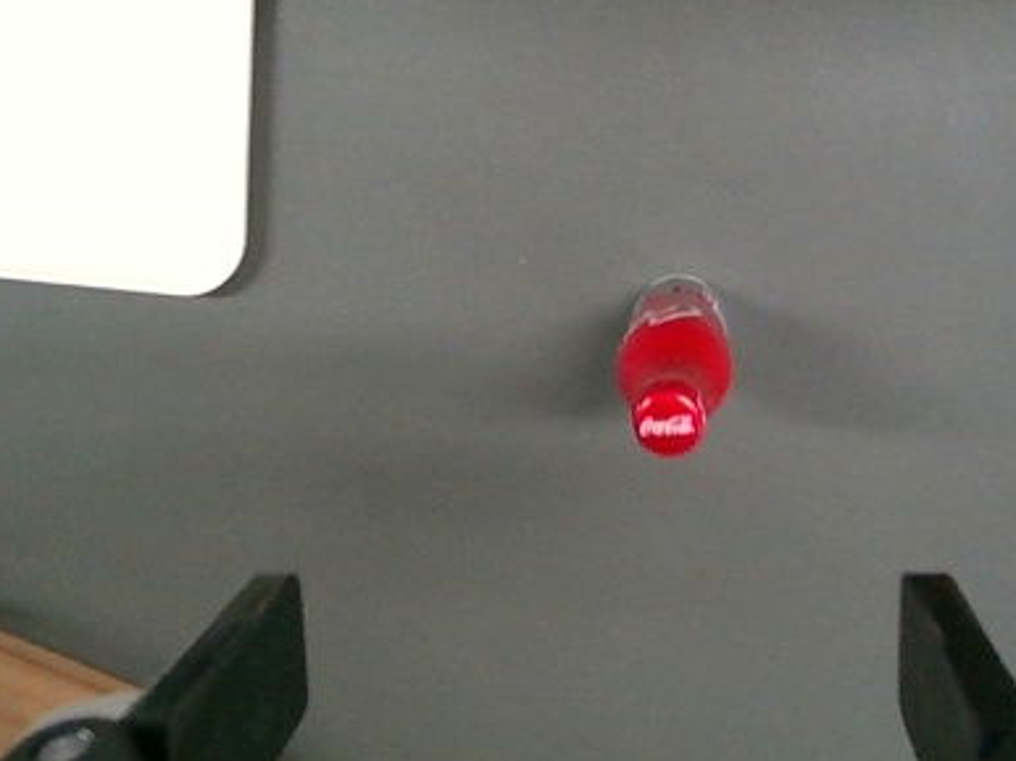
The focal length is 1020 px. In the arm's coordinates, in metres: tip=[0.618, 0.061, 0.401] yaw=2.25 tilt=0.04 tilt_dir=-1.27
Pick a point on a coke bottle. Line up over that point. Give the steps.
Coke bottle: at (675, 369)
Where the gripper would land: (666, 254)
Gap right in the picture ≈ 0.008 m
Gap up in the picture ≈ -0.024 m
Picture right, in the arm's axes = (cos(yaw), sin(yaw)) = (cos(2.25), sin(2.25)) = (-0.628, 0.778)
Picture up, in the arm's axes = (-sin(yaw), cos(yaw)) = (-0.778, -0.628)
Move = gap right * picture right + gap up * picture up = 0.008 * (-0.628, 0.778) + (-0.024) * (-0.778, -0.628) = (0.014, 0.021) m
New position = tip + move = (0.618, 0.061) + (0.014, 0.021) = (0.632, 0.082) m
Distance to move = sqrt(0.014^2 + 0.021^2) = 0.025 m
Lined up before the move (within 0.02 m)? 0.025 >= 0.02, so no
